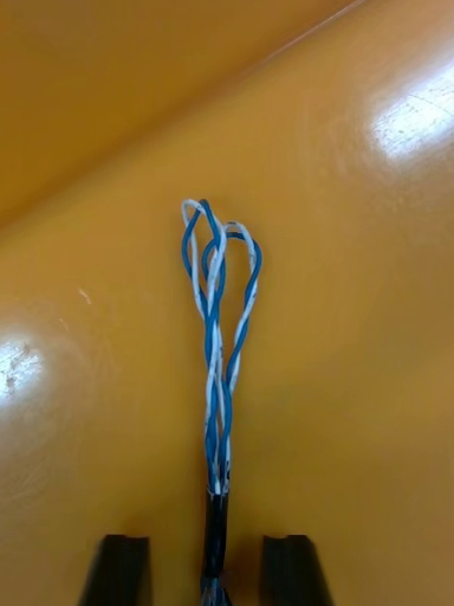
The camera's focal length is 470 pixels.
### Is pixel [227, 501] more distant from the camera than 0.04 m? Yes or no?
yes

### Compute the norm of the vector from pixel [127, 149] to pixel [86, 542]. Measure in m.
My estimate is 0.086 m.

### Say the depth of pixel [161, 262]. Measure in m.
Roughly 0.099 m from the viewpoint.

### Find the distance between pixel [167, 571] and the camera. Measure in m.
I'd say 0.100 m.

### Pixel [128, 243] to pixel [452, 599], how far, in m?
That's roughly 0.106 m.

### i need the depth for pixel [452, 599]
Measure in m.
Pixel [452, 599] sits about 0.102 m away.

